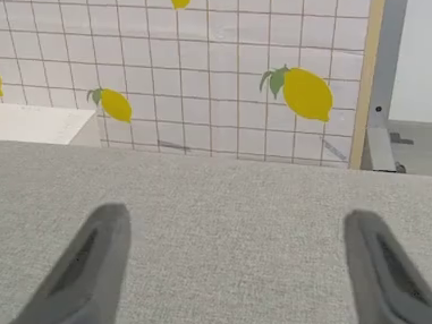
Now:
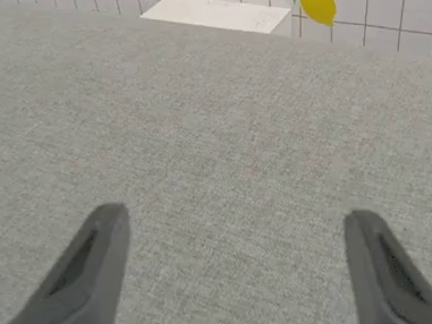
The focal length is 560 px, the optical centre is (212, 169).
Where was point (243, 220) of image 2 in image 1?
[30, 257]
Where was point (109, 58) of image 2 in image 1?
out of view
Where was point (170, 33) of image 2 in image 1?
out of view
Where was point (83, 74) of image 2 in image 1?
out of view
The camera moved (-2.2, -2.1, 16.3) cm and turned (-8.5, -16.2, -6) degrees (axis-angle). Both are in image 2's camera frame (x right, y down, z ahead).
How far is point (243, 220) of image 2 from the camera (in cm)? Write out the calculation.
Match in image 1: (30, 257)
Lens distortion: small
Without the rotation = (30, 257) rotated by (8.5, 16.2, 6) degrees = (192, 160)
Shift in y = 160 − 220 = -60 px
Pixels from centre = 160 − 169 = -9 px
Depth = (focal length × move down − pixels from centre × move ahead) ÷ shift = (560 × (-2.1) − (-9) × 16.3) ÷ (-60) = (-1176 − (-146.7)) ÷ (-60) = -1029.3 ÷ (-60) = 17.2 cm
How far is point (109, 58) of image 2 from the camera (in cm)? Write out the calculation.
Match in image 1: out of view, so can't triangulate
Depth by eye ≈ 28.3 cm
